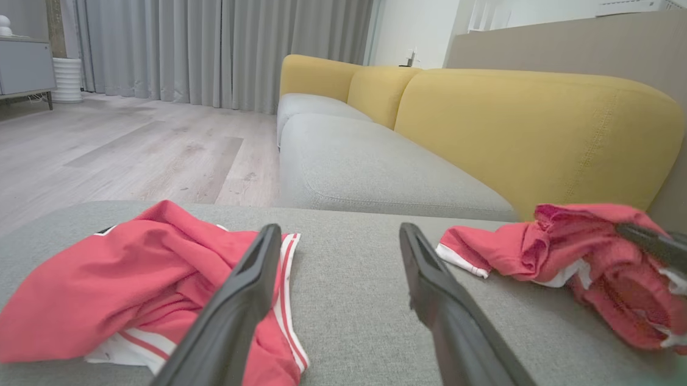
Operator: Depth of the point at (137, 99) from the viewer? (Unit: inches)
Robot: approx. 122.0 inches
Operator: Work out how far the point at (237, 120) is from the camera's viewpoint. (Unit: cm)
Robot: approx. 287.4 centimeters
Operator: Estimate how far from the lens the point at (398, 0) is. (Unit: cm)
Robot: approx. 263.2 centimeters
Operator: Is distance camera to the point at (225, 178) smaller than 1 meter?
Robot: nope
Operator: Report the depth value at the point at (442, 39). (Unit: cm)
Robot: approx. 186.4 centimeters
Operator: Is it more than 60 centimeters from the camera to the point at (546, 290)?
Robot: nope
